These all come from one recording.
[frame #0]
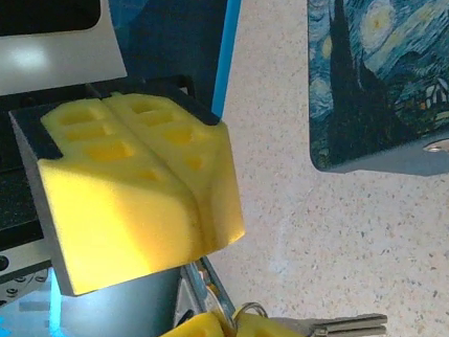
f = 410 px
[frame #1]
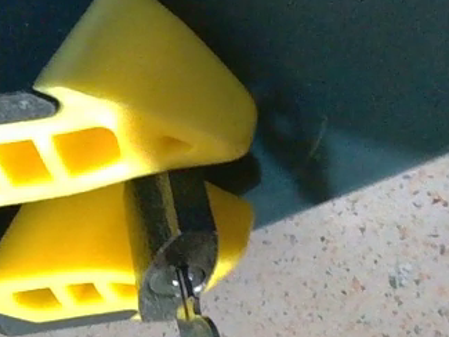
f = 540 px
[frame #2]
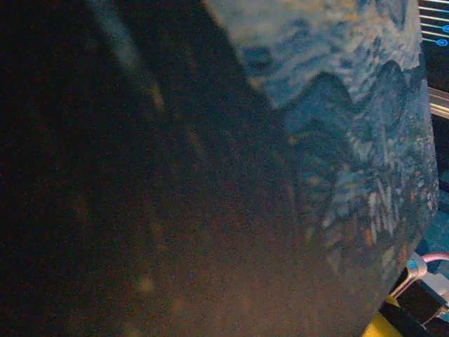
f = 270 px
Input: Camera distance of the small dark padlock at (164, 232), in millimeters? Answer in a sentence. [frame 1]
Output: From where the picture was taken, the small dark padlock at (164, 232) is about 94 millimetres away.
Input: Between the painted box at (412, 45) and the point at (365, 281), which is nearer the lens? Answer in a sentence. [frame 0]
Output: Weighing the point at (365, 281) against the painted box at (412, 45) for camera distance, the nearer is the painted box at (412, 45).
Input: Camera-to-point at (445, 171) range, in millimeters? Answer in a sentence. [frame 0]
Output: The range from the camera to the point at (445, 171) is 225 millimetres.
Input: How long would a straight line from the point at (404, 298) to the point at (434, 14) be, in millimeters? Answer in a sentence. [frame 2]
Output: The distance of the point at (404, 298) from the point at (434, 14) is about 504 millimetres.
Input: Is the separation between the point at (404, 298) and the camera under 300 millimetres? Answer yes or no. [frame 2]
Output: yes
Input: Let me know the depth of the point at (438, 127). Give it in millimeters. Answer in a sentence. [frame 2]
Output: From the lens, the point at (438, 127) is about 617 millimetres away.
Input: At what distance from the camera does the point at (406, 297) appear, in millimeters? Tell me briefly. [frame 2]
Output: The scene depth at the point at (406, 297) is 150 millimetres.
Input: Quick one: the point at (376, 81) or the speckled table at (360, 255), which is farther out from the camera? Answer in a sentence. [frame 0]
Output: Looking at the speckled table at (360, 255) and the point at (376, 81), the one further back is the speckled table at (360, 255).
